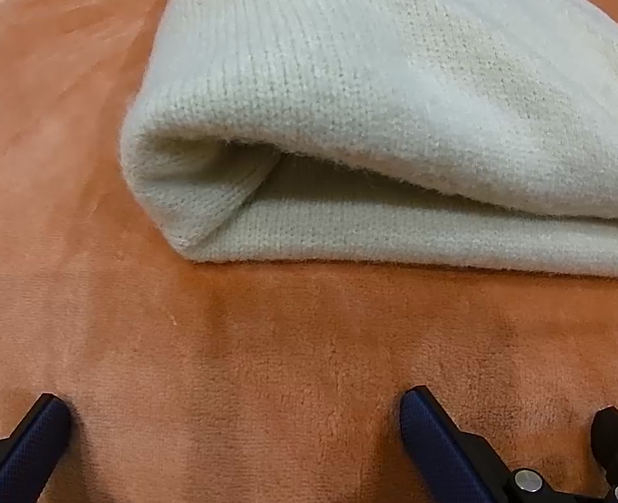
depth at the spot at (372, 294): 11.5cm
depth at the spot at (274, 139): 8.0cm
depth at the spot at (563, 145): 9.2cm
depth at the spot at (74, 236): 11.7cm
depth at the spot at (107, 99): 15.7cm
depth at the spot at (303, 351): 10.4cm
